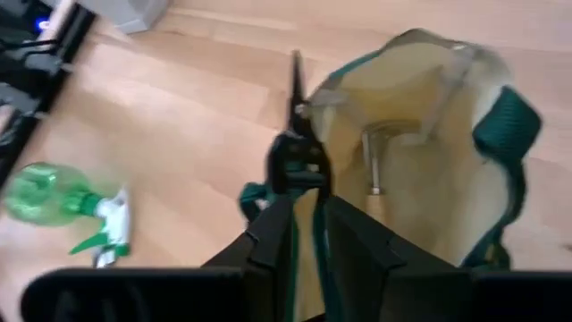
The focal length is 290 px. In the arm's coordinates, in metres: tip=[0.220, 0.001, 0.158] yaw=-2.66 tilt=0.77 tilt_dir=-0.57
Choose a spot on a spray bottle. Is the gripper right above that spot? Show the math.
Spray bottle: at (54, 194)
Going straight down, the gripper lands at: (381, 232)
Error right in the image ≈ -0.407 m
Error up in the image ≈ 0.052 m
Image right, in the arm's axes = (cos(yaw), sin(yaw)) = (cos(-2.66), sin(-2.66)) = (-0.886, -0.463)
Image up, in the arm's axes = (-sin(yaw), cos(yaw)) = (0.463, -0.886)
Move = error right * image right + error up * image up = -0.407 * (-0.886, -0.463) + 0.052 * (0.463, -0.886) = (0.385, 0.142) m
New position = tip + move = (0.220, 0.001) + (0.385, 0.142) = (0.605, 0.143) m
Length of the move = sqrt(0.385^2 + 0.142^2) = 0.410 m
Lined up (within 0.02 m)? 0.410 >= 0.02, so no
